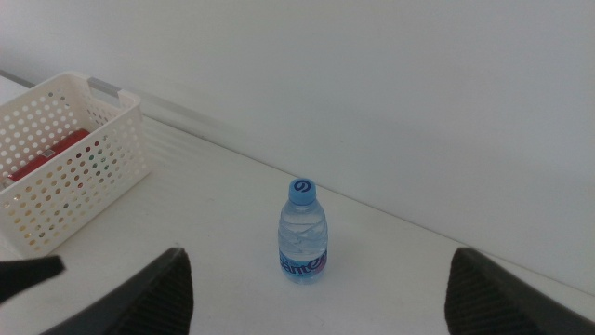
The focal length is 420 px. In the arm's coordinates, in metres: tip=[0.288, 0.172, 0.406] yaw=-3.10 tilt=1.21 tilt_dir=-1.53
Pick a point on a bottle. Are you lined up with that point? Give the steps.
Bottle: at (304, 232)
Going straight down, the gripper lands: below the image
Error right in the image ≈ 0.001 m
Error up in the image ≈ 0.261 m
Image right, in the arm's axes = (cos(yaw), sin(yaw)) = (cos(-3.10), sin(-3.10)) = (-0.999, -0.042)
Image up, in the arm's axes = (-sin(yaw), cos(yaw)) = (0.042, -0.999)
Move = error right × image right + error up × image up = 0.001 × (-0.999, -0.042) + 0.261 × (0.042, -0.999) = (0.010, -0.261) m
Target = tip + move = (0.288, 0.172) + (0.010, -0.261) = (0.298, -0.089) m
Distance to move = √(0.010² + (-0.261)²) = 0.261 m
Lined up (within 0.02 m)? 0.261 ≥ 0.02, so no
